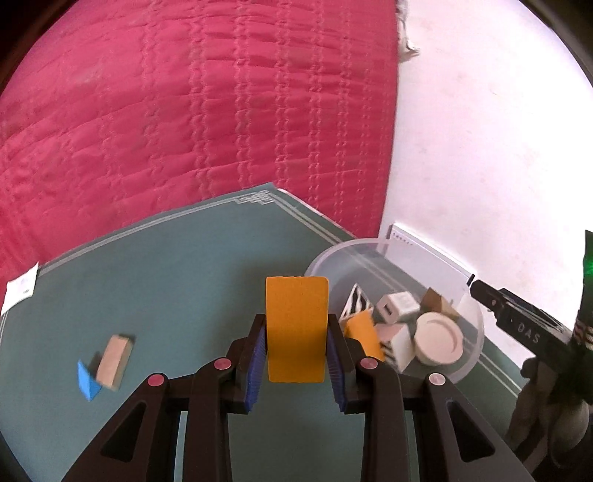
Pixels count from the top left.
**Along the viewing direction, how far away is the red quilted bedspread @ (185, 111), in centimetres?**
about 35.1 centimetres

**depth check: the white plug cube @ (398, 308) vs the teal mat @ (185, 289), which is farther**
the teal mat

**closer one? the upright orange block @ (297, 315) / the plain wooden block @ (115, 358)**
the upright orange block

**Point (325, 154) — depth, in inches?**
about 23.5 inches

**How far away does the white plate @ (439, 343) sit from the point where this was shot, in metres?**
about 0.195 metres

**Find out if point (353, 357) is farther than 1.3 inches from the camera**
yes

